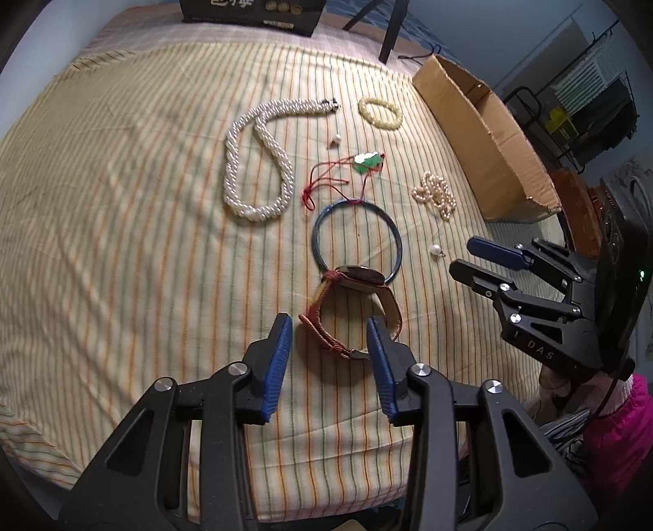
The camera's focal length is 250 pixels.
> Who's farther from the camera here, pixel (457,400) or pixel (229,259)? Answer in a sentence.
Pixel (229,259) is more distant.
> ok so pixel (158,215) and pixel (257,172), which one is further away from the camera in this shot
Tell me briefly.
Pixel (257,172), I'd say.
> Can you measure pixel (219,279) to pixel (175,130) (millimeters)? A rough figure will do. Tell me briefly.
Roughly 133 mm.
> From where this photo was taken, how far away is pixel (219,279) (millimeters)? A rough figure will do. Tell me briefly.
144 mm.
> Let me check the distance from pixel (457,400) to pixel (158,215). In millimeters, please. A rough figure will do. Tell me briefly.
Looks like 187 mm.
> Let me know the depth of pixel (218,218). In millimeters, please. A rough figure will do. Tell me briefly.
154 mm from the camera.
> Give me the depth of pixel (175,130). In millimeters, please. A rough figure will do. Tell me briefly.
Roughly 160 mm.
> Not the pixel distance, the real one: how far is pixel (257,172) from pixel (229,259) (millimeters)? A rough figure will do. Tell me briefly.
About 68 mm apart.
